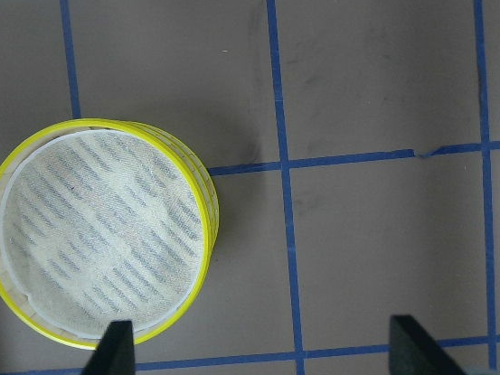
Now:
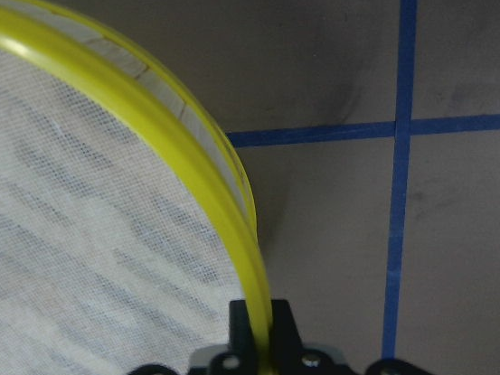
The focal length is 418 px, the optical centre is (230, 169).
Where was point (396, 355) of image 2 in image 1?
[300, 303]
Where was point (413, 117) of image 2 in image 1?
[289, 159]
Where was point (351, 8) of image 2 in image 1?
[251, 107]
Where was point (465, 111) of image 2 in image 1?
[316, 155]
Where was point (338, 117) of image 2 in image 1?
[250, 160]
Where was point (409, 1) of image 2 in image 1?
[279, 102]
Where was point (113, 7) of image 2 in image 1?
[137, 110]
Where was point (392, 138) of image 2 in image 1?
[280, 170]
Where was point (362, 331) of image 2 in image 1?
[277, 287]
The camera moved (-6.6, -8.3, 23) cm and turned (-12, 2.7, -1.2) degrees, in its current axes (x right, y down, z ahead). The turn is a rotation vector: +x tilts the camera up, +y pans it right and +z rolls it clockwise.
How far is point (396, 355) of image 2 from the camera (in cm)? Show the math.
Match in image 1: (300, 303)
Lens distortion: small
Without the rotation = (300, 303) rotated by (12, -2.7, 1.2) degrees = (275, 212)
Disparity in y = 212 − 355 = -143 px
Pixels from centre = 212 − 169 = 43 px
Depth = (focal length × move down − pixels from centre × move ahead) / disparity = (418 × (-8.3) − 43 × 23) / (-143) = (-3469.4 − 989) / (-143) = -4458.4 / (-143) = 31.2 cm
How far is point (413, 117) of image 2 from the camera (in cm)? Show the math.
Match in image 1: (289, 159)
Lens distortion: small
Without the rotation = (289, 159) rotated by (12, -2.7, 1.2) degrees = (271, 71)
Disparity in x = 271 − 413 = -142 px
Pixels from centre = 271 − 230 = 41 px
Depth = (focal length × move right − pixels from centre × move ahead) / disparity = (418 × (-6.6) − 41 × 23) / (-142) = (-2758.8 − 943) / (-142) = -3701.8 / (-142) = 26.1 cm
